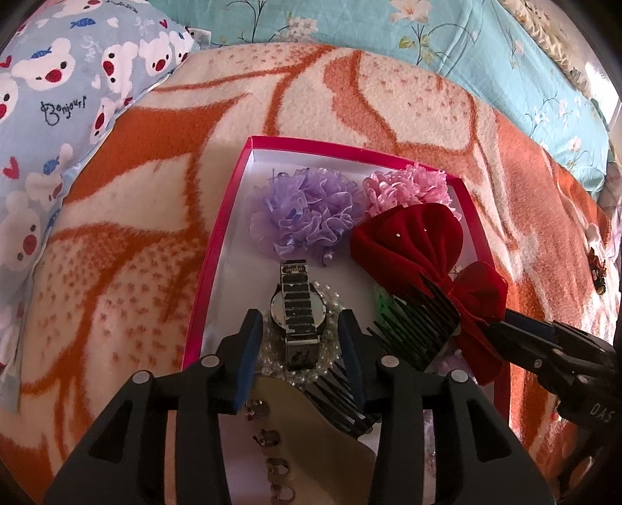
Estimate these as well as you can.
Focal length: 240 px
Operator: Would pulling the black comb to the left bring it closer to the centre of the photo?
Robot: yes
Operator: If the red velvet bow were pushed a little toward the right edge of the frame, would it get farther from the centre?
Robot: yes
Operator: Were the wrist camera rolled upside down about its lens axis, would the black comb show up to the right or left of the watch?
Robot: left
Operator: Where should a robot be, left or right of the red velvet bow, to pull it away from the side edge of the picture it's nearest?
Robot: left
Operator: If the items were listed from top to bottom as they appear in the image, would the watch come after the purple scrunchie at (x=307, y=218)?
Robot: yes
